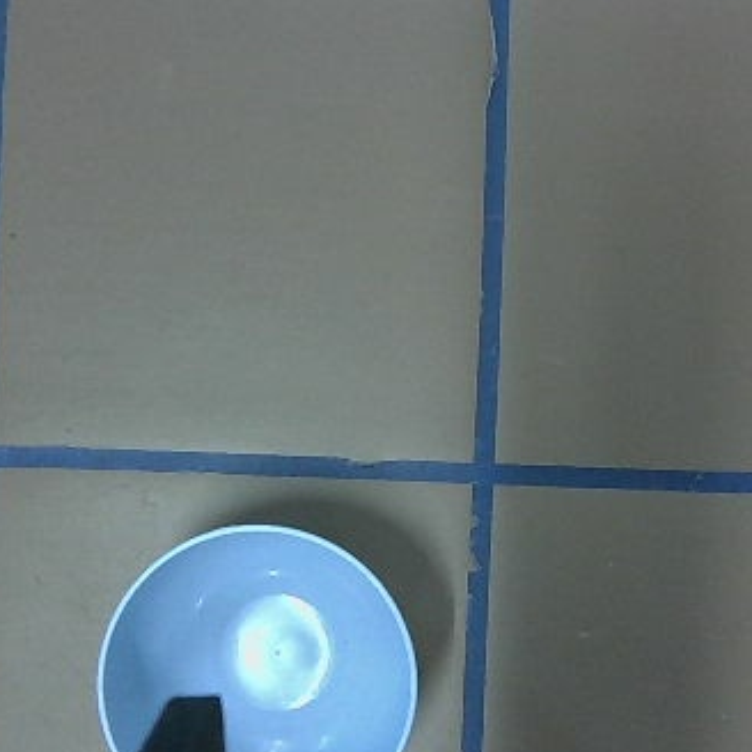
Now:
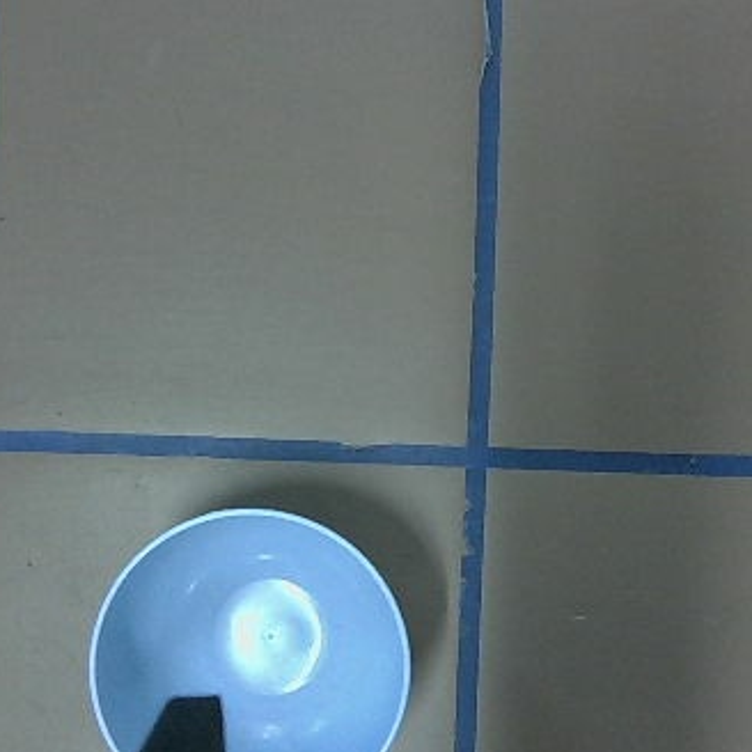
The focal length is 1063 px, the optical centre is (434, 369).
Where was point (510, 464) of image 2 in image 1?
[516, 480]
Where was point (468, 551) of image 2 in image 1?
[475, 567]
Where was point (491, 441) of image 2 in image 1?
[497, 458]
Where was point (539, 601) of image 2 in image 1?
[546, 618]
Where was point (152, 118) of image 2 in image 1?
[162, 136]
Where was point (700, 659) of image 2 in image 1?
[706, 676]
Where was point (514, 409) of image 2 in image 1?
[520, 426]
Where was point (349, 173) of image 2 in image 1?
[357, 191]
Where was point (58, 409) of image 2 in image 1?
[67, 425]
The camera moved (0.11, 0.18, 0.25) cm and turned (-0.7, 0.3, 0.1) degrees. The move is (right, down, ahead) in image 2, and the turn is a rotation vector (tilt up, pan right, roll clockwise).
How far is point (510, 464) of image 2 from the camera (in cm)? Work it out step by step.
Match in image 1: (516, 480)
Lens distortion: small
With the camera's turn undone = (516, 480) rotated by (0.7, -0.3, -0.1) degrees = (510, 467)
Disparity in y = 467 - 464 = 3 px, too small to triangulate
Depth: about 50.5 cm
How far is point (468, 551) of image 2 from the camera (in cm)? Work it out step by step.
Match in image 1: (475, 567)
Lens distortion: small
With the camera's turn undone = (475, 567) rotated by (0.7, -0.3, -0.1) degrees = (470, 553)
Disparity in x = 470 - 468 = 2 px, too small to triangulate
Depth: about 50.5 cm
